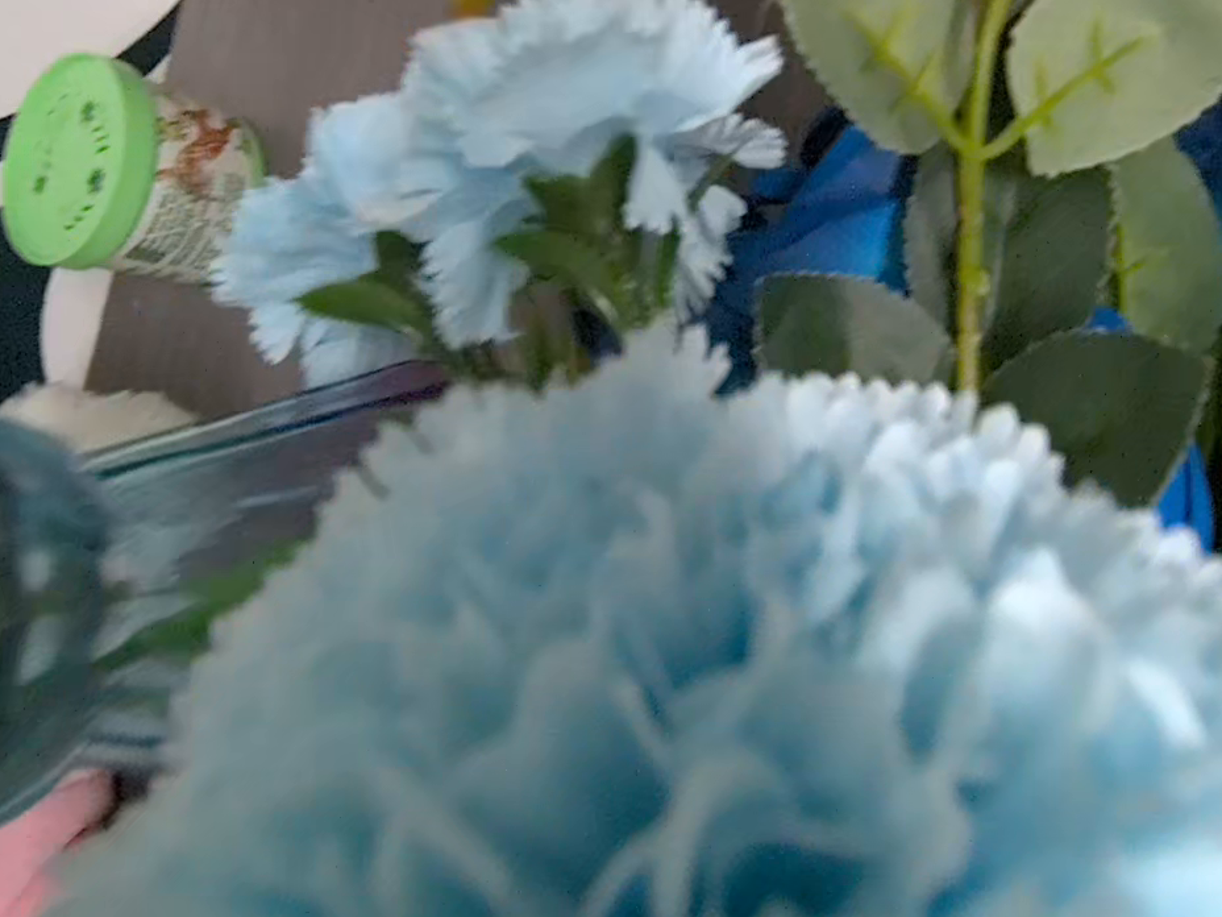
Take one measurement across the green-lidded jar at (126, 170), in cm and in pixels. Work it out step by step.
Physical span ~ 6.2 cm
Opposite edges: (76, 268), (168, 91)
Span in the image = sqrt((168 - 76)**2 + (268 - 91)**2) = 199 px
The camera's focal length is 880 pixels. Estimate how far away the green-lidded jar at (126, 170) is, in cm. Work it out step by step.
Depth = focal length * physical span / span in the image = 880 * 6.2 / 199 = 27.4 cm
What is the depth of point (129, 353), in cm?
34.6
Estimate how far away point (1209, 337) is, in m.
0.138
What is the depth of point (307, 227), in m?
0.183
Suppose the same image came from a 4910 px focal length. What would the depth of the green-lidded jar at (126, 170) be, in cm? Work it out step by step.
Depth = focal length * physical span / span in the image = 4910 * 6.2 / 199 = 153.0 cm
